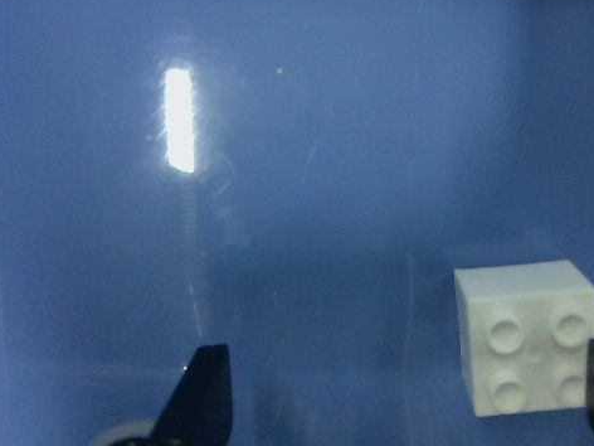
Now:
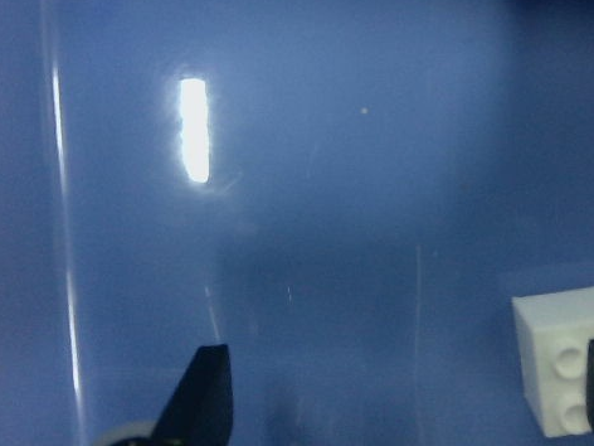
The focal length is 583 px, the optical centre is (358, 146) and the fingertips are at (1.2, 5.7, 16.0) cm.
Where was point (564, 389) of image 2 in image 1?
[498, 365]
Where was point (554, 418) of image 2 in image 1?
[485, 396]
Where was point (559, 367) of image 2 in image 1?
[493, 341]
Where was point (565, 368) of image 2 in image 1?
[500, 343]
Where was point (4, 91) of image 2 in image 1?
out of view
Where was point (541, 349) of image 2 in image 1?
[476, 322]
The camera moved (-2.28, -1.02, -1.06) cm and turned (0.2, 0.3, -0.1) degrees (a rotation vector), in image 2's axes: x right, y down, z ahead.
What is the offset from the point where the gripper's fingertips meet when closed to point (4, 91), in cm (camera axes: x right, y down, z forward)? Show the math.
Same point in image 1: out of view, so can't triangulate
Estimated depth: about 15.2 cm
Right of the camera = (x - centre x) * depth / focal length = (4 - 358) * 15.2 / 583 = -9.2 cm
Down from the camera = (y - centre y) * depth / focal length = (91 - 146) * 15.2 / 583 = -1.4 cm
From the fingertips = (right, down, depth) - fingertips = (-9.2, -1.4, 15.2) - (1.2, 5.7, 16.0) = (-10.4, -7.1, -0.8) cm
If I closed now, would that point be between the fingertips? no
